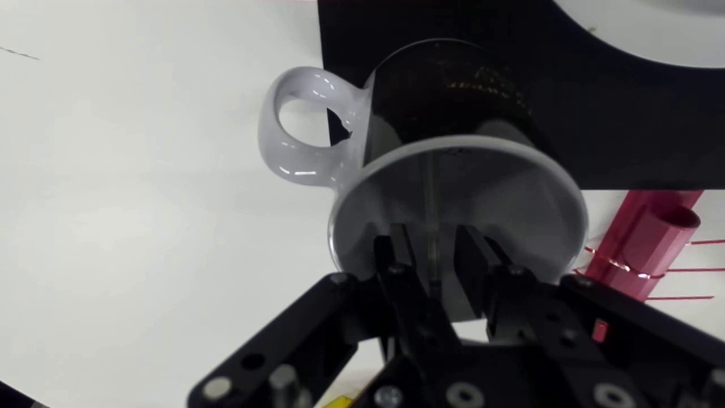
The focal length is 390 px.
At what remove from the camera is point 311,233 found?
10.92 inches

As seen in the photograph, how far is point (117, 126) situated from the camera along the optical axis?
231 millimetres

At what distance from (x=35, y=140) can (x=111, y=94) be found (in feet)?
0.223

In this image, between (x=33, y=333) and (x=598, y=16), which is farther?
(x=33, y=333)

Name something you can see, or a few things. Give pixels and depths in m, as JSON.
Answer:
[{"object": "cup", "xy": [448, 107], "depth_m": 0.129}]

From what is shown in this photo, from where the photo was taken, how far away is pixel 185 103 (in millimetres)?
219

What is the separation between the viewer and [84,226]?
285 mm

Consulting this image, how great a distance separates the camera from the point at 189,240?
288 millimetres

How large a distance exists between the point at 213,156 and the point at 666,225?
27.2 centimetres

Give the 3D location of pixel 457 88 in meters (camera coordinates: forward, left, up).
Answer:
(0.139, -0.036, 0.041)

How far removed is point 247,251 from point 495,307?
0.216 meters

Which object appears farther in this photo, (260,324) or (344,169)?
(260,324)

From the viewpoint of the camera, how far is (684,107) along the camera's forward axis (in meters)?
0.203

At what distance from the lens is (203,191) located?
0.258 metres

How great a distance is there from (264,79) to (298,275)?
0.157 meters

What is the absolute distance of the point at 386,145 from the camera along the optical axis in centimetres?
12.5

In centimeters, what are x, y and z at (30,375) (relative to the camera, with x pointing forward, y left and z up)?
(43.6, 36.6, -19.4)

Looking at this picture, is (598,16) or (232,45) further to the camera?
(232,45)
